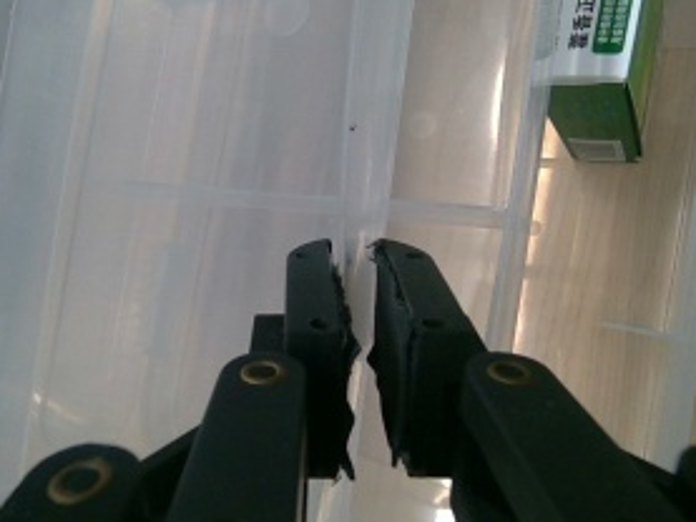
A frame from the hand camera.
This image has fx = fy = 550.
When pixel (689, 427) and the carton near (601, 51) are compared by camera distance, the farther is pixel (689, 427).
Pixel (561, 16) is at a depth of 6.8 inches.
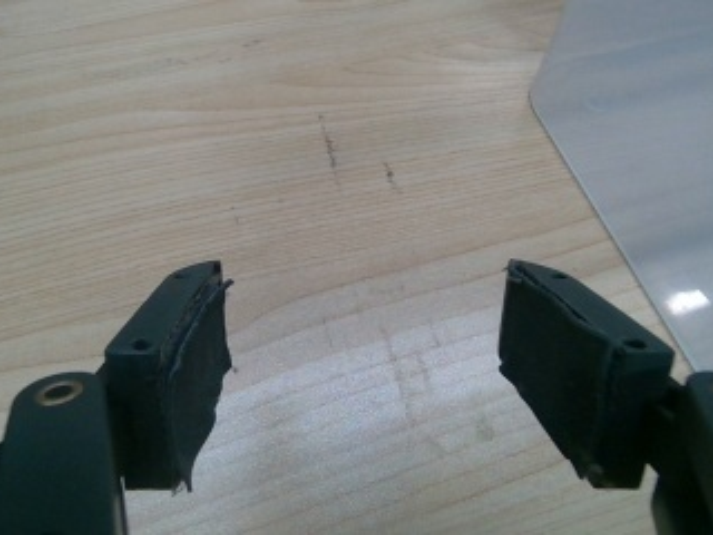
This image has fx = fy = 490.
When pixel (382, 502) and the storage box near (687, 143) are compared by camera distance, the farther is the storage box near (687, 143).
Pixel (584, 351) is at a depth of 3.1 inches.
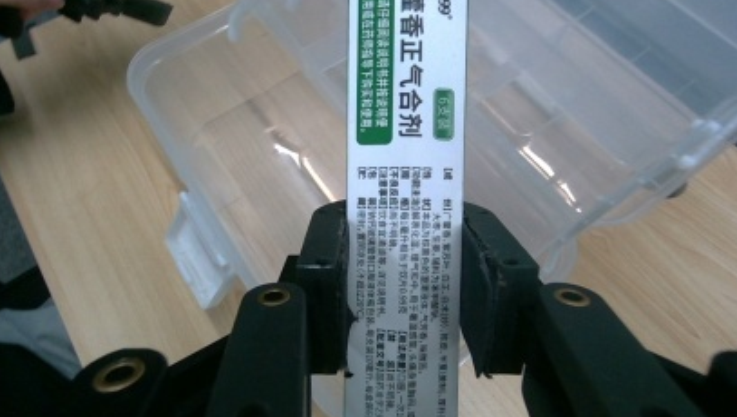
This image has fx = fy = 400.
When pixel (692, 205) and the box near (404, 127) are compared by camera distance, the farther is pixel (692, 205).
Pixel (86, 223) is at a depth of 14.2 inches.
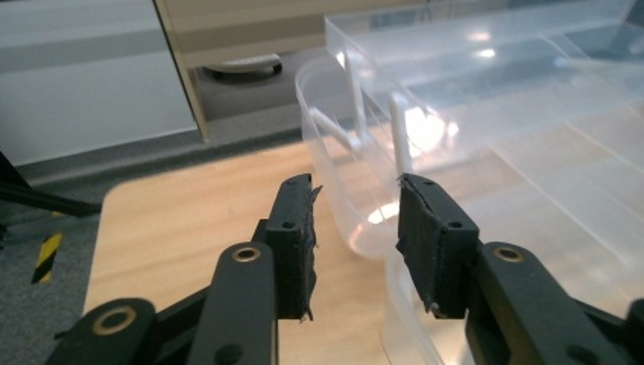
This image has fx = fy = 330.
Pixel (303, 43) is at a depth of 52.4 inches.
